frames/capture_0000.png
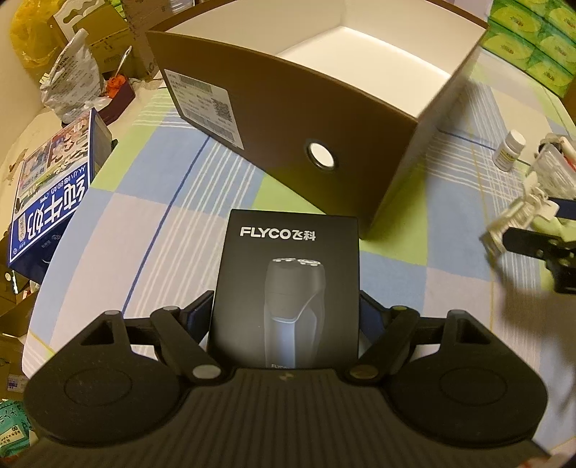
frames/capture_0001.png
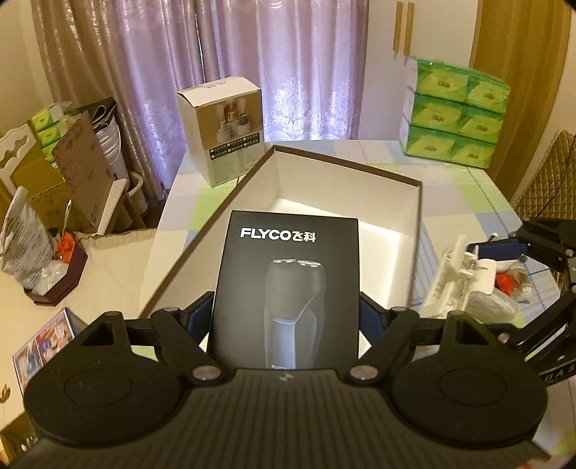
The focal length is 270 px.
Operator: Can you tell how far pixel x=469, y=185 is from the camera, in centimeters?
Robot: 54.7 centimeters
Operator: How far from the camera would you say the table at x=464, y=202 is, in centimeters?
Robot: 50.9 centimeters
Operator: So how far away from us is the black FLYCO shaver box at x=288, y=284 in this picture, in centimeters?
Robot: 13.6 centimeters
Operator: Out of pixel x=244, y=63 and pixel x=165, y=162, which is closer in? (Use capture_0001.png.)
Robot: pixel x=244, y=63
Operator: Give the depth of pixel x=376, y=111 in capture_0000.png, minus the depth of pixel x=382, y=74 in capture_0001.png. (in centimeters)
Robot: -93.9 centimeters
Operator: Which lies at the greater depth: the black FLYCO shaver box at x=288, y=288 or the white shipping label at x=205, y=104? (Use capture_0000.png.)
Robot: the white shipping label
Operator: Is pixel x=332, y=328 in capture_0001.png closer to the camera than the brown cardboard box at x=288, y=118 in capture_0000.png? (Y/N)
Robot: Y
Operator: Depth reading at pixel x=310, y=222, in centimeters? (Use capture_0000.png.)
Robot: 15.3 centimeters
